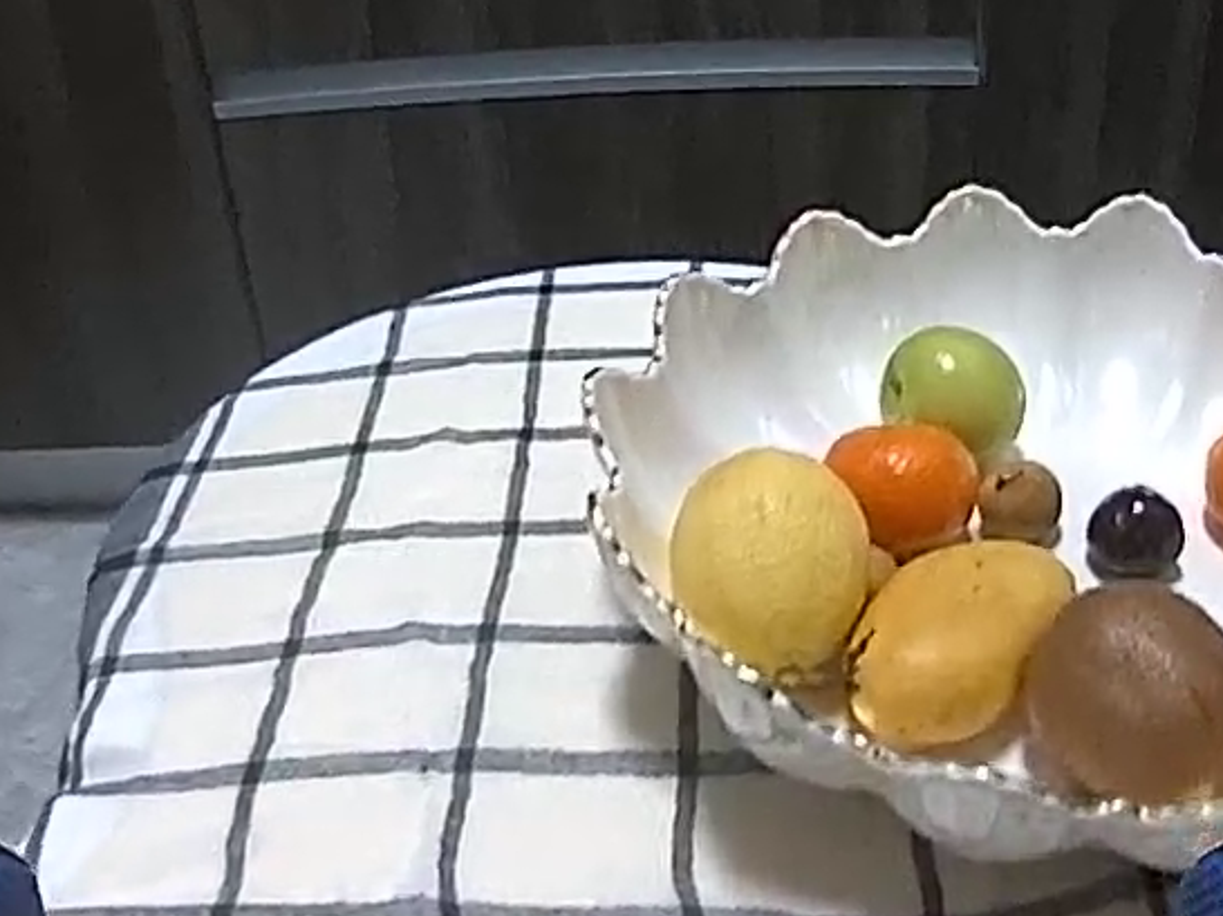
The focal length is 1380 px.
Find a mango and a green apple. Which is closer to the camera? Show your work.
Mango: pixel (957, 643), depth ≈ 34.3 cm
Green apple: pixel (953, 386), depth ≈ 43.0 cm
Depths: 34.3 < 43.0
Closer: mango
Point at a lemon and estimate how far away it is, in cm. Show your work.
Position in the image: (767, 561)
Edges: (674, 514), (864, 604)
Size in the image = √((864 - 674)² + (604 - 514)²) = 210 px
Actual size ≈ 5.5 cm
Depth = focal length × actual size / size in the image = 1380 × 5.5 / 210 = 36.1 cm
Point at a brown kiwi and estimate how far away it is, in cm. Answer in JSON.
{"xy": [1143, 699], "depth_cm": 31.0}
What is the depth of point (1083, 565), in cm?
41.2
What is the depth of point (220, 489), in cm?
49.1
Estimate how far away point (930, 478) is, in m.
0.397
